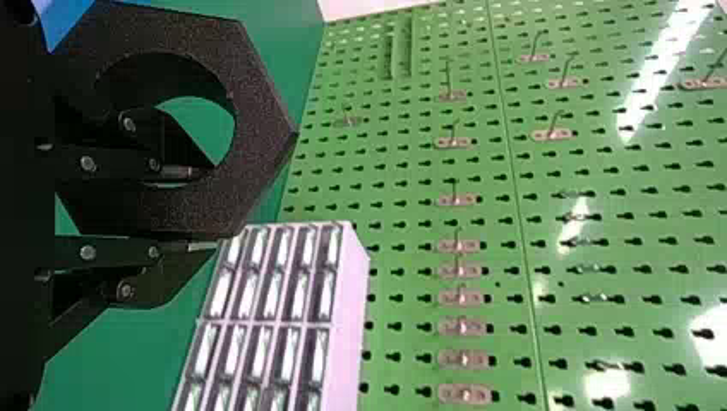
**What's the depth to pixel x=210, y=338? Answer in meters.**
~0.527 m.

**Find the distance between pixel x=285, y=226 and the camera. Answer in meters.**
~0.608 m.

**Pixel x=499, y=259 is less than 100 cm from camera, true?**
Yes.

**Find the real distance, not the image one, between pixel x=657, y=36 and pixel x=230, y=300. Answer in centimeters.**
~105.5 cm.

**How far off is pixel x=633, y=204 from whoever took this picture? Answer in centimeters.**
~64.5 cm.

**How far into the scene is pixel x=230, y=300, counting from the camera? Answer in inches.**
~21.8 in.

